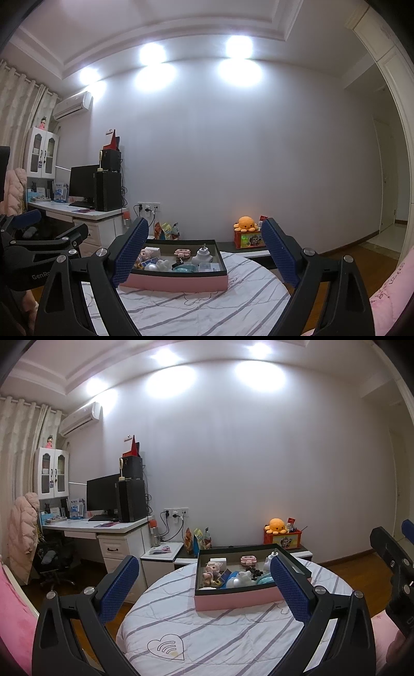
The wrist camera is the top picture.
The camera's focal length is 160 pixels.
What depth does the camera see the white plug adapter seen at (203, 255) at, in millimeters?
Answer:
354 mm
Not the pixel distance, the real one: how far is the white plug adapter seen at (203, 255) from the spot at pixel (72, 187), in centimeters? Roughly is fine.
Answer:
151 cm
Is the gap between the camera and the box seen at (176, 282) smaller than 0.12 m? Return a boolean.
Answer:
false
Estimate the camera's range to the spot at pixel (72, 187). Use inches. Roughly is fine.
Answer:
46 in
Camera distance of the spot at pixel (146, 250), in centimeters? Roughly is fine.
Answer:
37 cm
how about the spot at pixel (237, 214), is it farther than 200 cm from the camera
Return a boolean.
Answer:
false
